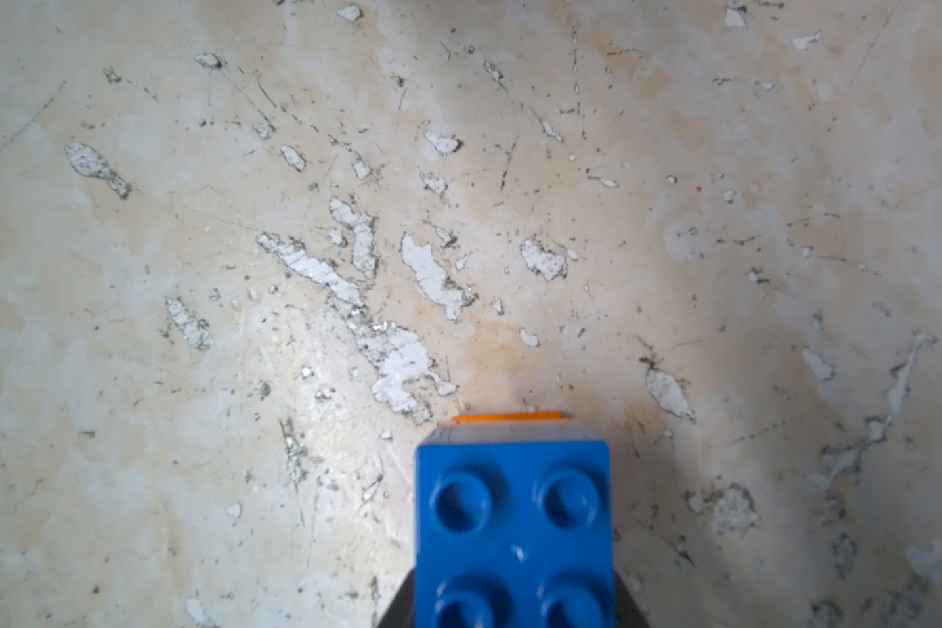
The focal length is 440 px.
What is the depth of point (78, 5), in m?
0.157
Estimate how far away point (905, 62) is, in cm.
14.2
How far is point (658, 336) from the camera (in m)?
0.135
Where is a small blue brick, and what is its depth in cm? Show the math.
Position in the image: (513, 491)
Opposite edges: (416, 546), (612, 539)
Apparent size = √((612 - 416)² + (546 - 539)²) = 196 px
Real size ≈ 3.0 cm
Distance = focal length · real size / apparent size = 440 · 3.0 / 196 = 6.7 cm
